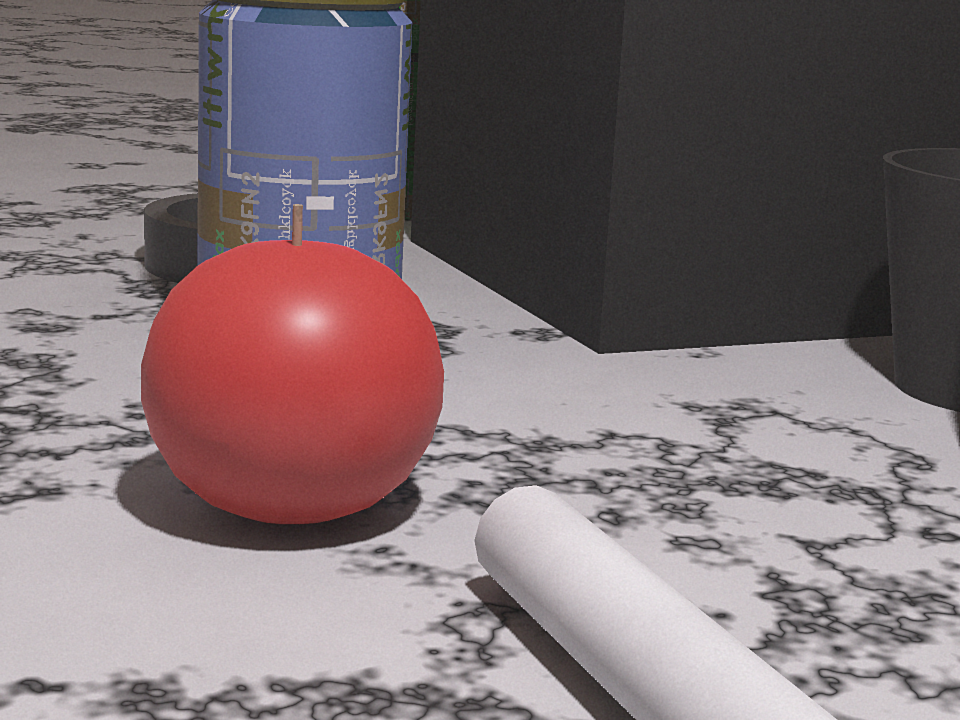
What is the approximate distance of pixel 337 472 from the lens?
0.39 m

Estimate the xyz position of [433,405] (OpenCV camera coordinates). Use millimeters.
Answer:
(-12, 11, 411)

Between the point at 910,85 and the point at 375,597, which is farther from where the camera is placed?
the point at 910,85

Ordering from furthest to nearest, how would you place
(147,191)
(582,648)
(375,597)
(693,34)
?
(147,191) → (693,34) → (375,597) → (582,648)

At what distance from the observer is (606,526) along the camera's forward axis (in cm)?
43.3

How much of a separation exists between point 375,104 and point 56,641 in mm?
257

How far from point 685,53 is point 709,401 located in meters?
0.13

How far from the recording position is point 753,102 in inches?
23.41

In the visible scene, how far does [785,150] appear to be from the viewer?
0.60 metres

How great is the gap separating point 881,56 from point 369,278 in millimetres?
287

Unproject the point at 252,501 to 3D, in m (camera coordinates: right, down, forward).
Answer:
(-0.056, 0.035, 0.398)

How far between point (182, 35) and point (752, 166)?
125.9 cm

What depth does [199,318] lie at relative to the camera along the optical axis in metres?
0.39

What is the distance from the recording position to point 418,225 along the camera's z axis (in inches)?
30.08

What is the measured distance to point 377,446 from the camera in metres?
0.40

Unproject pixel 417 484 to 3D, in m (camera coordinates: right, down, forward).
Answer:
(-0.017, 0.035, 0.456)

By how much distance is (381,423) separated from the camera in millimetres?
394

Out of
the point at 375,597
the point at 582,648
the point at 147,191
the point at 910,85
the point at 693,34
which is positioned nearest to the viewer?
the point at 582,648

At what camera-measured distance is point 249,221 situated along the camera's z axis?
55.7cm

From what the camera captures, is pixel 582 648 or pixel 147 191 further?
pixel 147 191

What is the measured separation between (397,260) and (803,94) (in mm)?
162

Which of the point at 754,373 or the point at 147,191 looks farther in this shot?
the point at 147,191

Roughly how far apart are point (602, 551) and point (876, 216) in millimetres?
322
